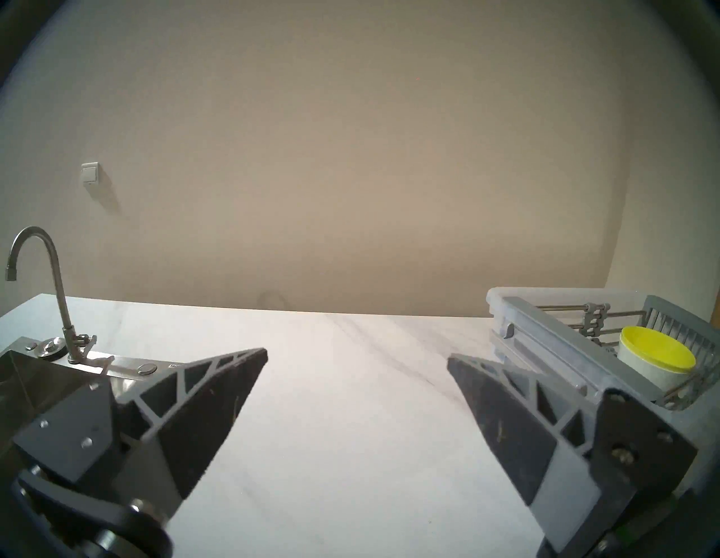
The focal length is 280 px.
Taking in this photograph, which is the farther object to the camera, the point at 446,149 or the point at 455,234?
the point at 455,234

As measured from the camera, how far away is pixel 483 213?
1008 millimetres

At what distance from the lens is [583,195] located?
102.6 centimetres

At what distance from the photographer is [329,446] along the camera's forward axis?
379mm

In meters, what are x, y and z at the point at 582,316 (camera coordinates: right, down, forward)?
(0.347, 0.060, 0.383)

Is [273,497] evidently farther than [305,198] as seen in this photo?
No

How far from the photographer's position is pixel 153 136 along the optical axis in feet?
2.631

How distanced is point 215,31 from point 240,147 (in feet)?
1.296

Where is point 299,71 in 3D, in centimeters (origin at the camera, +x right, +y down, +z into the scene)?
(-18.5, -64.9, 78.8)

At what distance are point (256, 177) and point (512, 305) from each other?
2.823 feet

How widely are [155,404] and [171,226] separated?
3.484ft

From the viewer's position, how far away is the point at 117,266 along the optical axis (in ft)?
3.057

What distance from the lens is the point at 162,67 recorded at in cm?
72.4

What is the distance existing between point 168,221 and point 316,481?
0.968 meters

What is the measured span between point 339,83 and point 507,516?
42.82 inches

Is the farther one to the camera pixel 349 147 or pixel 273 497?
pixel 349 147

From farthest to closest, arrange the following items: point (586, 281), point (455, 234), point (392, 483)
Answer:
point (586, 281)
point (455, 234)
point (392, 483)

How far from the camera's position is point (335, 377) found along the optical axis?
533 mm

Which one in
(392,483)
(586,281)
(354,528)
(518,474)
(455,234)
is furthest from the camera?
(586,281)

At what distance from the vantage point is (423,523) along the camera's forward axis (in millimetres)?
277

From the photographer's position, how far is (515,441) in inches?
2.70

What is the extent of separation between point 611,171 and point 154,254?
75.17 inches

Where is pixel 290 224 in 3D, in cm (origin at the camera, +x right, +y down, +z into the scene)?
(-23.8, -18.8, 95.4)
